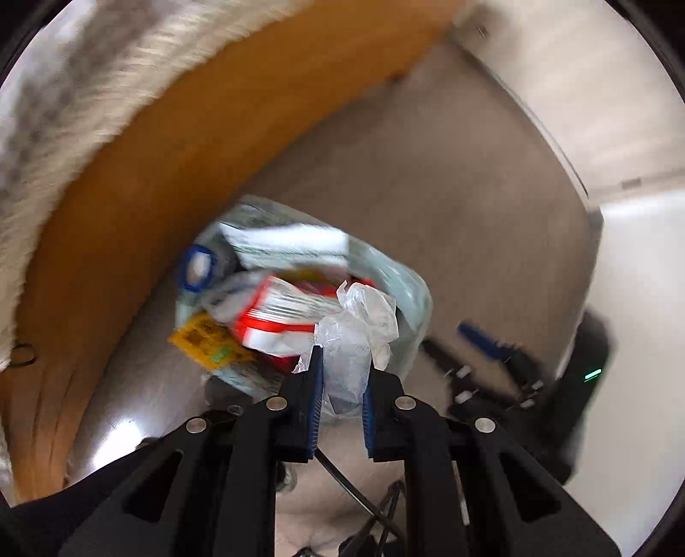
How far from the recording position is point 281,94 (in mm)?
233

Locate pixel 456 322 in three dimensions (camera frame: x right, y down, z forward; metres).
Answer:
(0.271, 0.080, 0.564)

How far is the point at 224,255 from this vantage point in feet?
0.889

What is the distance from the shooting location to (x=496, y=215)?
605 mm

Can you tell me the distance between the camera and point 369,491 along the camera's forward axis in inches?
20.81

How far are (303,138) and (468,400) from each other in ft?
1.727

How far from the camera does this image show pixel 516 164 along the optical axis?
0.642 m

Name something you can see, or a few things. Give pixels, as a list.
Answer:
- crumpled clear plastic bag (355, 326)
- checked blanket (64, 86)
- black cable (358, 495)
- white wall (634, 300)
- pale green trash bag (411, 291)

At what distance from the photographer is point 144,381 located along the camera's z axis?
39.4 centimetres

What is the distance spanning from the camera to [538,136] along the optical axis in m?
0.704

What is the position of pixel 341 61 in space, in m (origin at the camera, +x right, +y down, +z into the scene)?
(0.004, -0.294, 0.248)

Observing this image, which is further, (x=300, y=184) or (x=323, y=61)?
(x=300, y=184)

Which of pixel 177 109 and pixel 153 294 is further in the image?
pixel 153 294

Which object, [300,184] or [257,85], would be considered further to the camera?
[300,184]

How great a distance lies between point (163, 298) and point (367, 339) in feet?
1.463

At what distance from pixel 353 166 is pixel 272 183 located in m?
0.171

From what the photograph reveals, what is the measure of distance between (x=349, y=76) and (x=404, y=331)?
0.379m

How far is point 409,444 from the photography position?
6.1cm
